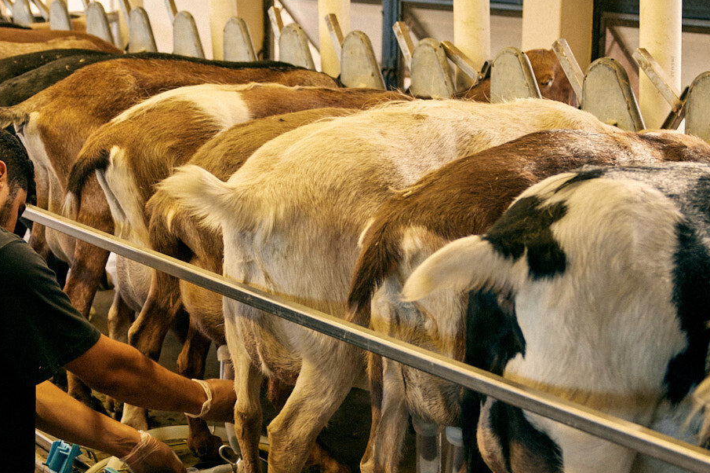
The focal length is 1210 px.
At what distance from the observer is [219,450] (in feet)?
11.8

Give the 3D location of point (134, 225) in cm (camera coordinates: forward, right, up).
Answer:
(340, -62, 3)

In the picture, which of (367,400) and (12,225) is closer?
(12,225)

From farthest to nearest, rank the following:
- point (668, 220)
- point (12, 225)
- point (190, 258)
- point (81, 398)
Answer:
point (81, 398) → point (190, 258) → point (12, 225) → point (668, 220)

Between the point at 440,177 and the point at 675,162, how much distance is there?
0.52 metres

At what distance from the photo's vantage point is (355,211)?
2745mm

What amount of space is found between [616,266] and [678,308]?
16 centimetres

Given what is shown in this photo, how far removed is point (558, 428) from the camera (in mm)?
2153

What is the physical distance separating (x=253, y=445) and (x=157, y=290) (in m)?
0.68

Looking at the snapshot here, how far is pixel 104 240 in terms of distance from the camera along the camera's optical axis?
2.65 m

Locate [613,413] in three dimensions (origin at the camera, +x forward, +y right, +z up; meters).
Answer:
(2.20, 0.46, -0.32)

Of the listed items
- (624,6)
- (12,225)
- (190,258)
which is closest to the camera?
(12,225)

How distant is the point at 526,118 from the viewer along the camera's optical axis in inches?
125

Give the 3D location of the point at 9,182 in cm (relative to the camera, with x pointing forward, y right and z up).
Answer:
(252, -72, 11)

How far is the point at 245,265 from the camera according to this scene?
2.87 m

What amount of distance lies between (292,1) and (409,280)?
22.2ft

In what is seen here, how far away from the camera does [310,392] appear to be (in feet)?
9.20

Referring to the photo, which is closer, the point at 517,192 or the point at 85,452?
the point at 517,192

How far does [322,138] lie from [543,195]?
2.52ft

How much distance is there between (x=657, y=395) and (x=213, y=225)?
1097mm

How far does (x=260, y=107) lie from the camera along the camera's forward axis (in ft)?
11.7

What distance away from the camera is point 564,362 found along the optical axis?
7.01 ft

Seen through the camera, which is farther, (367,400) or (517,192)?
(367,400)
